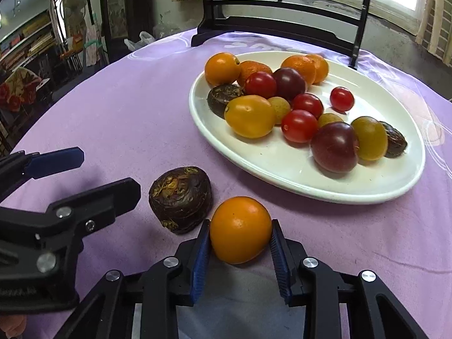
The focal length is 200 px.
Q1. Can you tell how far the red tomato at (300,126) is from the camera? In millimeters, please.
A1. roughly 151 millimetres

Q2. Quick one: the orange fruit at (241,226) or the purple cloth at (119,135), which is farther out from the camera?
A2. the purple cloth

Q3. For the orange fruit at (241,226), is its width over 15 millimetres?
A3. yes

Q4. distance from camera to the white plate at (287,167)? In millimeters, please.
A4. roughly 153 millimetres

